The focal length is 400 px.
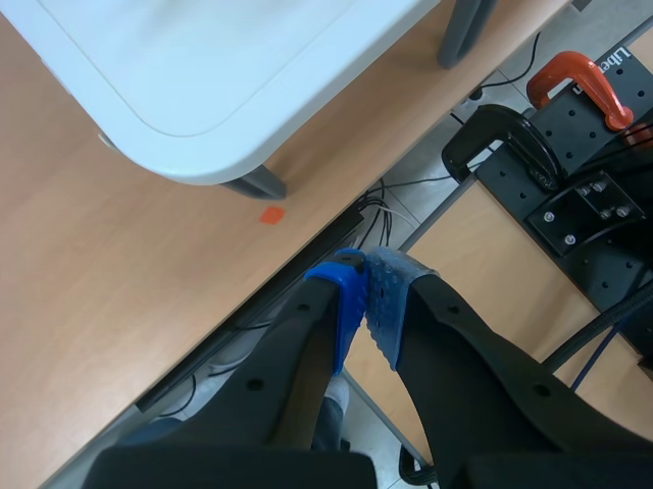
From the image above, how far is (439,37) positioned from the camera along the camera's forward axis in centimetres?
42.5

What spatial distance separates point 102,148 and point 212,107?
1.036 feet

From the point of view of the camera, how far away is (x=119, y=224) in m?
0.460

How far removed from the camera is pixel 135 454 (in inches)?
1.86

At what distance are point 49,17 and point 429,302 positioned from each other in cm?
25.2

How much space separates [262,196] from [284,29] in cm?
21.4

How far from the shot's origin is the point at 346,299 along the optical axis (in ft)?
0.364

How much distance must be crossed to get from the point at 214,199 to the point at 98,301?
0.596ft

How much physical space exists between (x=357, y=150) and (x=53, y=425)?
1.540 ft

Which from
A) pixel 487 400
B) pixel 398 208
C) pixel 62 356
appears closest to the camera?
pixel 487 400

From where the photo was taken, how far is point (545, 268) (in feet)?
1.339

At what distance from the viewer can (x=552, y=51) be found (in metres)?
1.067

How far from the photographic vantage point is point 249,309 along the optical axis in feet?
1.992

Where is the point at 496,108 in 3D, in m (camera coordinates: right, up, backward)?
(0.162, 0.140, -0.388)

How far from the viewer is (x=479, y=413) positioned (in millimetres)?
75

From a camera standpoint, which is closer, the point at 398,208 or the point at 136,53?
the point at 136,53

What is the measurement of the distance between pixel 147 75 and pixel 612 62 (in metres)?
0.427

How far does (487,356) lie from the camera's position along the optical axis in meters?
0.075

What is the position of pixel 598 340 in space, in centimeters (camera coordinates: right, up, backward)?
(27.2, -9.0, -40.2)

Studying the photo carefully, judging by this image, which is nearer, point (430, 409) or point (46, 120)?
point (430, 409)

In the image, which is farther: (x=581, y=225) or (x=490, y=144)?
(x=490, y=144)

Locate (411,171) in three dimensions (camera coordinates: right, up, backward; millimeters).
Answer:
(215, 212, -1054)

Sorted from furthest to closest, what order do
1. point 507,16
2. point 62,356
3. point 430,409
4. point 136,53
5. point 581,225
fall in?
point 62,356 > point 507,16 > point 581,225 > point 136,53 > point 430,409
